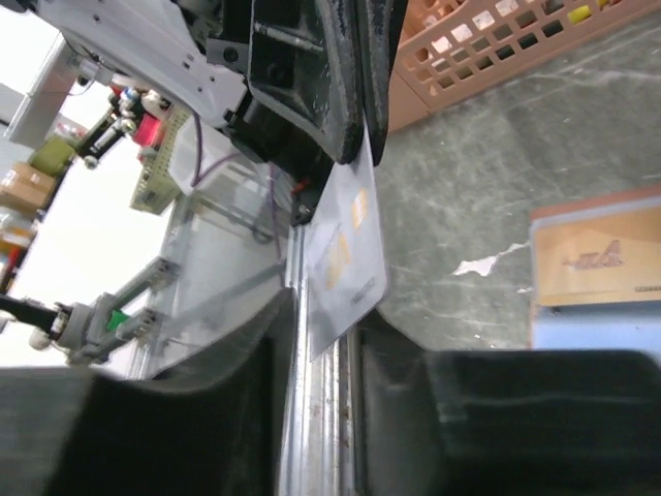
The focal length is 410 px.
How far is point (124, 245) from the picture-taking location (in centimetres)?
132.9

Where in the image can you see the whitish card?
[346,259]

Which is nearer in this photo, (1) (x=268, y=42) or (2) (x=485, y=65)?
(1) (x=268, y=42)

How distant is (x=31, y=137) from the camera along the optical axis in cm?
91.2

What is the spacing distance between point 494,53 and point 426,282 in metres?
0.22

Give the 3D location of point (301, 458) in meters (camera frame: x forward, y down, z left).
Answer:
(0.379, 0.200, 0.035)

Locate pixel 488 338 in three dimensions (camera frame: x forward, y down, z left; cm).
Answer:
(29.9, 6.9, -11.0)

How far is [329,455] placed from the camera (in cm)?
35.8

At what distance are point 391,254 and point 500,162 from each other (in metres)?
0.13

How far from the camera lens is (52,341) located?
932 millimetres

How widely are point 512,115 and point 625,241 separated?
17.3 centimetres

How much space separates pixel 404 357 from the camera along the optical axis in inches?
3.20

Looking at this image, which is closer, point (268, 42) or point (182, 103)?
point (268, 42)

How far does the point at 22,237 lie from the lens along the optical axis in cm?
224.0

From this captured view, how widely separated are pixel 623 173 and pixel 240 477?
1.015ft

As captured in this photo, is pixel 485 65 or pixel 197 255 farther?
pixel 197 255

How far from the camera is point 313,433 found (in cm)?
38.1

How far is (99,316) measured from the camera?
0.95 m
